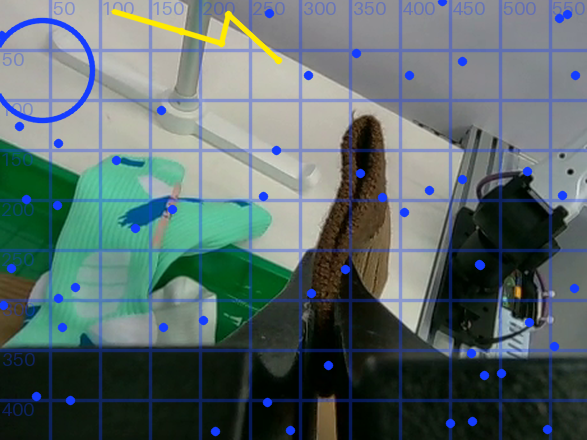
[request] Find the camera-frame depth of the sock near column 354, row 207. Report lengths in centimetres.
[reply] around 11.7 cm
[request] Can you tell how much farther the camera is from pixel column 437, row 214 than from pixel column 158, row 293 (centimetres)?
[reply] around 18.6 cm
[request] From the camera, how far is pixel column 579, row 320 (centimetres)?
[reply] around 60.7 cm
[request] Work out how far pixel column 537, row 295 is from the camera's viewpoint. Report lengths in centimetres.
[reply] around 59.9 cm
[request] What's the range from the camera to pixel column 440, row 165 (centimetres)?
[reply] around 72.4 cm
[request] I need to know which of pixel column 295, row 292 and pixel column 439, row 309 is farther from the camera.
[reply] pixel column 439, row 309
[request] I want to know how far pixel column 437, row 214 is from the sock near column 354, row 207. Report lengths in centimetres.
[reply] around 56.6 cm
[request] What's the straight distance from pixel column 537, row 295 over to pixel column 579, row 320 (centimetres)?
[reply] around 6.9 cm
